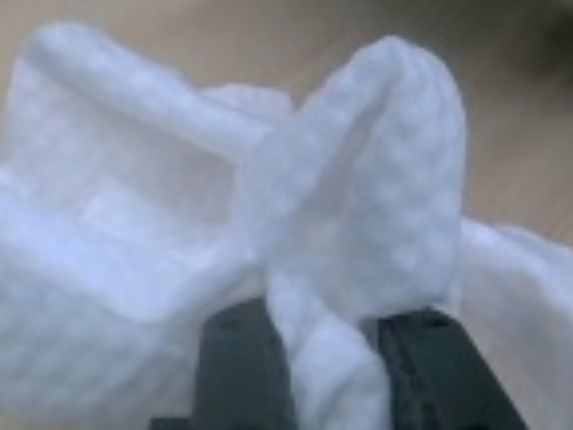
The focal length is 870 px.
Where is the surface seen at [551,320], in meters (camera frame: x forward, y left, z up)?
(0.099, -0.030, -0.012)

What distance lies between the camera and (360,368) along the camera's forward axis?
8.8cm

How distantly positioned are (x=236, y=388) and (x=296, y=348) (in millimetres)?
12

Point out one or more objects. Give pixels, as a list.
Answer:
- wipe (236, 248)

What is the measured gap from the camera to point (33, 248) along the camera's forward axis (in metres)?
0.093

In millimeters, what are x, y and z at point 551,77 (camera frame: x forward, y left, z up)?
(241, -70, 36)

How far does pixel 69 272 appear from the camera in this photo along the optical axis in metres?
0.094

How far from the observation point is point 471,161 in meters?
0.213

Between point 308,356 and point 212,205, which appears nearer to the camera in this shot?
point 308,356

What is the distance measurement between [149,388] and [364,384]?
2.6 centimetres

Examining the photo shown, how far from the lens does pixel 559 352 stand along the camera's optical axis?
0.099 metres

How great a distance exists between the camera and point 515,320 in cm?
10.2

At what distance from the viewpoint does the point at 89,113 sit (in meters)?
0.109

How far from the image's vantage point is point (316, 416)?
85 mm
